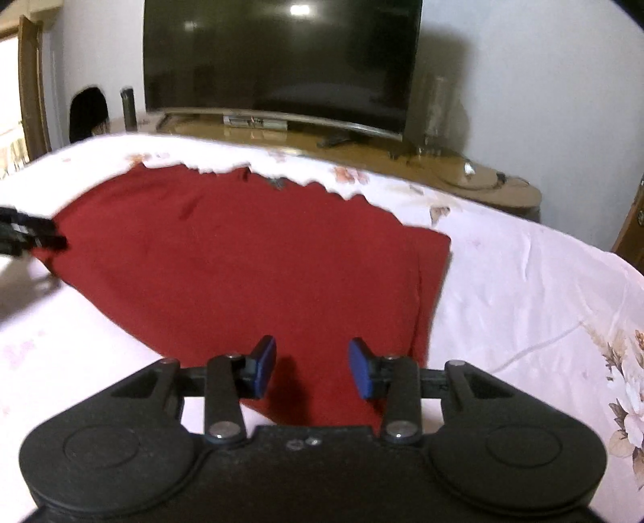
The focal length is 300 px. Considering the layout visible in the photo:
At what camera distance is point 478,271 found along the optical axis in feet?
0.92

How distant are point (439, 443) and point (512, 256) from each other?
0.35 metres

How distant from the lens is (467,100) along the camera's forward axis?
85.8 centimetres

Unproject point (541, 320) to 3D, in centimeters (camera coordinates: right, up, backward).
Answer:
(22.3, -4.4, -22.7)

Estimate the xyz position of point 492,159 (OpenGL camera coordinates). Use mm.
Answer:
(696, 446, -941)

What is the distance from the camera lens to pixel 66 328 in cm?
19.0

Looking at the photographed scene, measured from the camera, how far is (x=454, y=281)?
0.869 ft

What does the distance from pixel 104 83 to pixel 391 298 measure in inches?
102.96

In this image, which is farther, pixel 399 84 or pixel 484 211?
pixel 399 84

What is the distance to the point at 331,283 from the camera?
0.762 feet

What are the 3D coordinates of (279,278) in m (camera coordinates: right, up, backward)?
(-0.026, -0.003, -0.235)

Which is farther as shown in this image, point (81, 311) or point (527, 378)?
point (81, 311)

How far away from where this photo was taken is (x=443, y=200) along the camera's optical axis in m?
0.41

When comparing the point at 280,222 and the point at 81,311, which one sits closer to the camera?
the point at 81,311

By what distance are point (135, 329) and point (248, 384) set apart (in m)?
0.14

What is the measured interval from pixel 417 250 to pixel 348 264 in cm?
7.8

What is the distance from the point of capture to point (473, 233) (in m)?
0.34

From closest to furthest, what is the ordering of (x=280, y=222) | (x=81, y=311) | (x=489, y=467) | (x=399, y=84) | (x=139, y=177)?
(x=489, y=467) → (x=81, y=311) → (x=280, y=222) → (x=139, y=177) → (x=399, y=84)

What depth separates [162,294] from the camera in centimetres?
21.0

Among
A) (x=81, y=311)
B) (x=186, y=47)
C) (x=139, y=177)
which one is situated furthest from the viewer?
(x=186, y=47)

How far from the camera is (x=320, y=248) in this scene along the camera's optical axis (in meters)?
0.27

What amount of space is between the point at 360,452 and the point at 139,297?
0.21m

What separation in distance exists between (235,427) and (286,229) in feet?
0.81
